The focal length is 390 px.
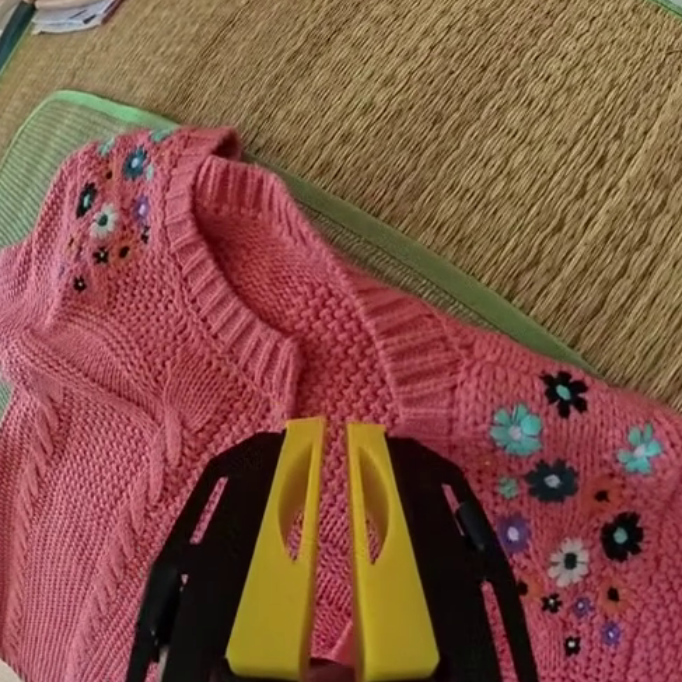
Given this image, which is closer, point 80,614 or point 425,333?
point 425,333

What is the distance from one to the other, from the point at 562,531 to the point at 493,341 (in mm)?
95

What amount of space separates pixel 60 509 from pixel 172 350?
0.683 feet

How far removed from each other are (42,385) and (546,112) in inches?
15.34

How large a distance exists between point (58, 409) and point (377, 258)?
271 millimetres

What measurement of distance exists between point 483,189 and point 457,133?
0.039 meters

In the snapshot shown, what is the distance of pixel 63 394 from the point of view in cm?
25.8

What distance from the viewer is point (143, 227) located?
0.253 meters

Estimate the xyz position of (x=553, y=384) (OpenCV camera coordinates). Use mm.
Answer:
(89, 15, 152)

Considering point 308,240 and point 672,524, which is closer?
point 672,524

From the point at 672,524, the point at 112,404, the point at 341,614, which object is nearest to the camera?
the point at 672,524

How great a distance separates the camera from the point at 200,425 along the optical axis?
0.227 meters

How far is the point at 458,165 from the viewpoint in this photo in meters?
0.210

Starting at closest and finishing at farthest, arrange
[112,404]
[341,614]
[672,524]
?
[672,524], [341,614], [112,404]

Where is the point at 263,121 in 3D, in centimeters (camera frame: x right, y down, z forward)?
(-5.1, -15.5, 25.7)

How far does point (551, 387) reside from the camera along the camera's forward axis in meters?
0.152

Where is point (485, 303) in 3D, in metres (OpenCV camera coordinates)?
(0.074, -0.022, 0.199)

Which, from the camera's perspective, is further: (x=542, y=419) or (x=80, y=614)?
(x=80, y=614)

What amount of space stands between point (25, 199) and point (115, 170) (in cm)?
22.4

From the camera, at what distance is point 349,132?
9.20 inches

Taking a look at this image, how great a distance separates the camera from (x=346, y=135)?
234 mm

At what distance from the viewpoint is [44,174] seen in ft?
1.165

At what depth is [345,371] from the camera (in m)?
0.201
